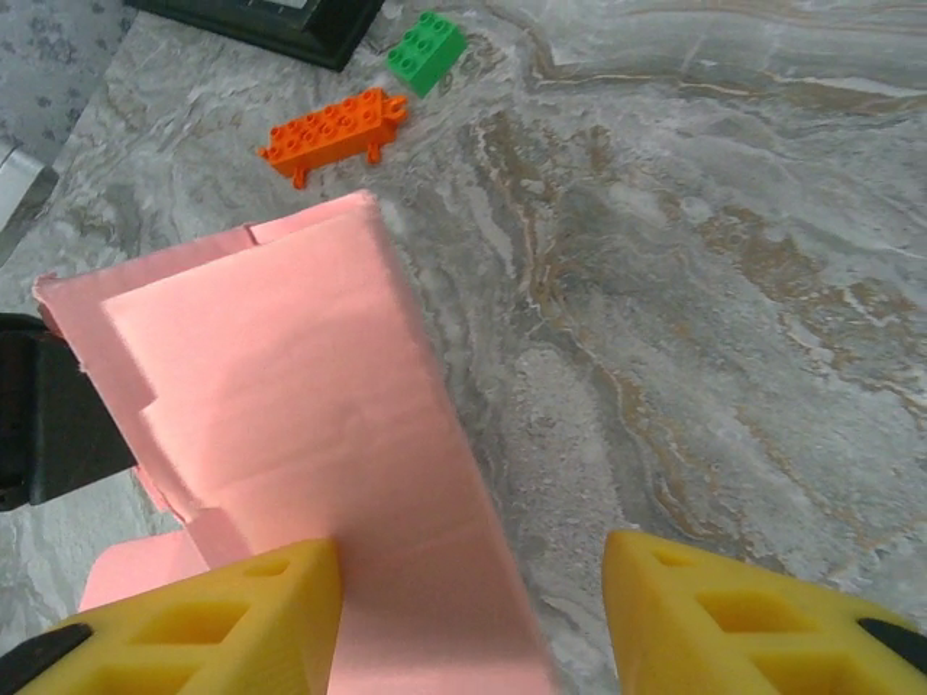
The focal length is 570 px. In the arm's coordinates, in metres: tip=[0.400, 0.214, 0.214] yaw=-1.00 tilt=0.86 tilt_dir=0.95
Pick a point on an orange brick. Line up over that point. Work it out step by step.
Orange brick: at (362, 123)
Going straight down, the gripper lands at: (474, 561)
Error right in the picture ≈ -0.146 m
Error up in the picture ≈ 0.273 m
Picture right, in the arm's axes = (cos(yaw), sin(yaw)) = (cos(-1.00), sin(-1.00)) = (0.540, -0.841)
Picture up, in the arm's axes = (-sin(yaw), cos(yaw)) = (0.841, 0.540)
Move = error right × picture right + error up × picture up = -0.146 × (0.540, -0.841) + 0.273 × (0.841, 0.540) = (0.151, 0.270) m
Target = tip + move = (0.400, 0.214) + (0.151, 0.270) = (0.551, 0.484) m
Distance to move = √(0.151² + 0.270²) = 0.309 m
Lined up before moving (within 0.02 m)? 0.309 ≥ 0.02, so no
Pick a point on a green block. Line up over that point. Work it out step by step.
Green block: at (429, 49)
Going straight down, the gripper lands at: (474, 561)
Error right in the picture ≈ -0.094 m
Error up in the picture ≈ 0.312 m
Picture right, in the arm's axes = (cos(yaw), sin(yaw)) = (cos(-1.00), sin(-1.00)) = (0.540, -0.841)
Picture up, in the arm's axes = (-sin(yaw), cos(yaw)) = (0.841, 0.540)
Move = error right × picture right + error up × picture up = -0.094 × (0.540, -0.841) + 0.312 × (0.841, 0.540) = (0.212, 0.248) m
Target = tip + move = (0.400, 0.214) + (0.212, 0.248) = (0.612, 0.462) m
Distance to move = √(0.212² + 0.248²) = 0.326 m
Lined up before moving (within 0.02 m)? 0.326 ≥ 0.02, so no
